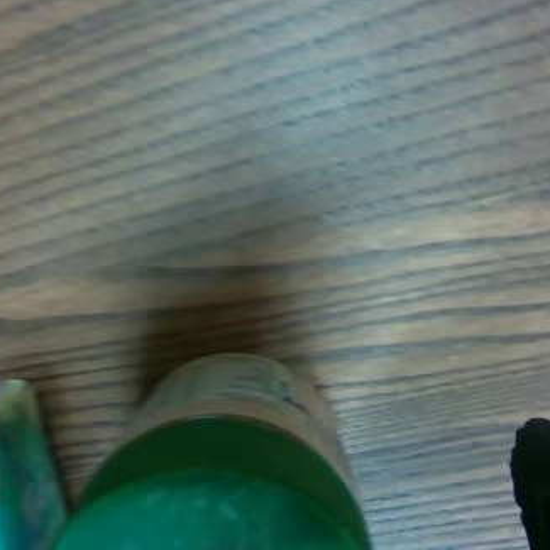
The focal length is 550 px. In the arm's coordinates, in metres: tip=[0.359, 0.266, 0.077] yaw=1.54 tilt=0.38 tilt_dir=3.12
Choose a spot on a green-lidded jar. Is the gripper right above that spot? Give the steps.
Green-lidded jar: pixel (224, 476)
Going straight down, the gripper lands at: (250, 403)
Offset right in the picture ~ -0.004 m
Offset up in the picture ~ -0.006 m
Picture right, in the arm's axes = (cos(yaw), sin(yaw)) = (cos(1.54), sin(1.54)) = (0.031, 1.000)
Picture up, in the arm's axes = (-sin(yaw), cos(yaw)) = (-1.000, 0.031)
Move = offset right * picture right + offset up * picture up = -0.004 * (0.031, 1.000) + (-0.006) * (-1.000, 0.031) = (0.006, -0.004) m
Target = tip + move = (0.359, 0.266) + (0.006, -0.004) = (0.365, 0.262) m
Distance to move = sqrt(0.006**2 + (-0.004)**2) = 0.007 m
Lined up (within 0.02 m)? 0.007 < 0.02, so yes
